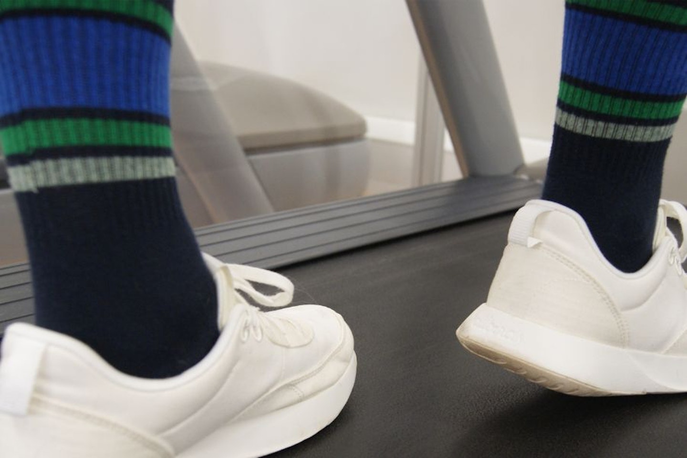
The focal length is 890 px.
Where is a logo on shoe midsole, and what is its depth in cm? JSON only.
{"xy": [498, 329], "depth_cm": 65.2}
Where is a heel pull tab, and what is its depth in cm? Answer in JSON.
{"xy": [526, 224], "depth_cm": 64.9}
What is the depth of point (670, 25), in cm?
61.6
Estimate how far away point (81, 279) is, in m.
0.522
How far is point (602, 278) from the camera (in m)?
0.652
